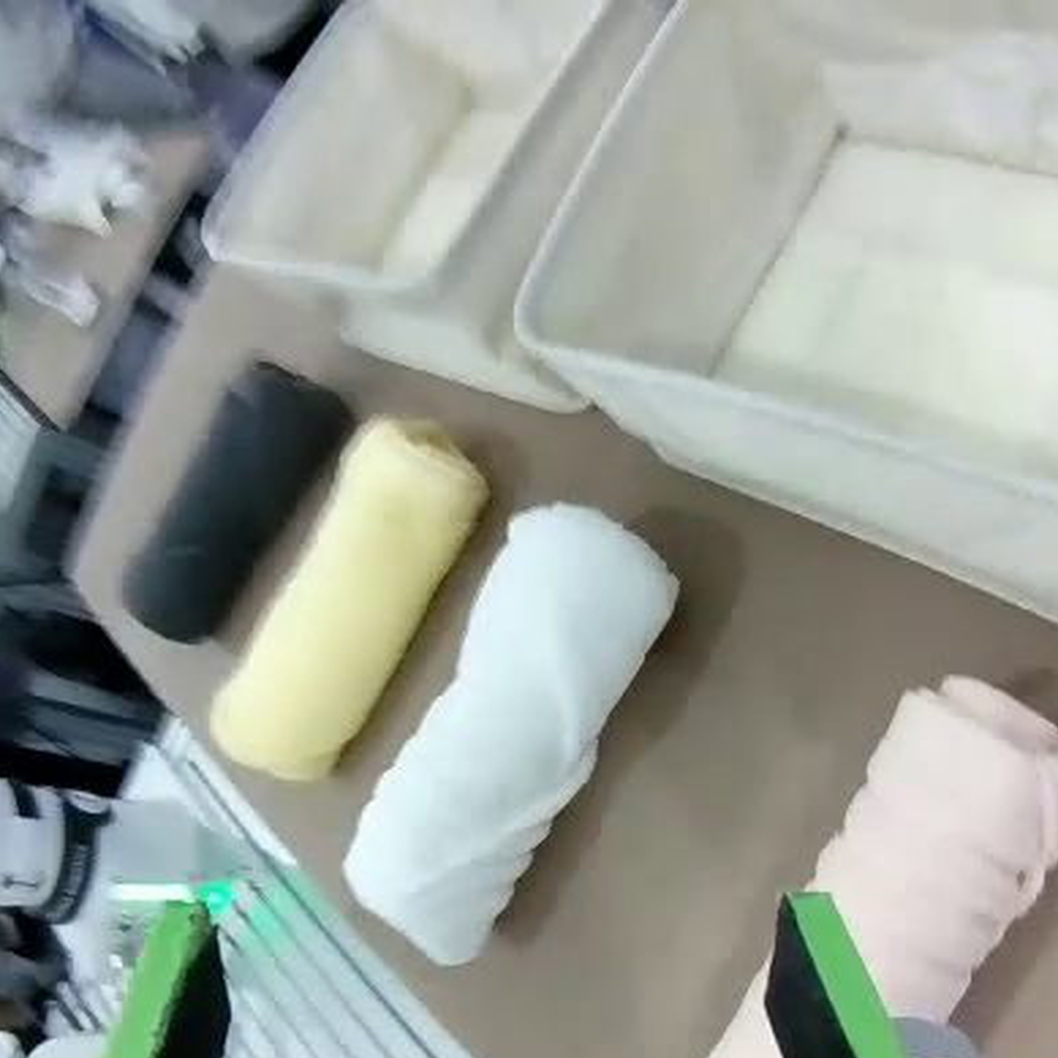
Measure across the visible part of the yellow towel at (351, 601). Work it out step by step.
Real span ≈ 7.6 cm
Edge pixels: (292, 570), (412, 634)
Apparent span = √((412 − 292)² + (634 − 570)²) = 136 px
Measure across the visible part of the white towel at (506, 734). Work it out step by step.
Real span ≈ 20.4 cm
Edge pixels: (405, 933), (614, 523)
Apparent span = √((614 − 405)² + (933 − 523)²) = 460 px
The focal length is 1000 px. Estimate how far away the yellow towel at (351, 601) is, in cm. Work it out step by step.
Distance = focal length × real span / apparent span = 1000 × 7.6 / 136 = 55.9 cm
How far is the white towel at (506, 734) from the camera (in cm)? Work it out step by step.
Distance = focal length × real span / apparent span = 1000 × 20.4 / 460 = 44.3 cm
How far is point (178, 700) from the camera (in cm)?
73.3
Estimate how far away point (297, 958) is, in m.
0.798
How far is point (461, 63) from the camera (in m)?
0.593
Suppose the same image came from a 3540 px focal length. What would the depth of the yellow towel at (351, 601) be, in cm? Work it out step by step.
Distance = focal length × real span / apparent span = 3540 × 7.6 / 136 = 197.8 cm
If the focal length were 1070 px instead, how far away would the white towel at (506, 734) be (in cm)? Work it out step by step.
Distance = focal length × real span / apparent span = 1070 × 20.4 / 460 = 47.5 cm
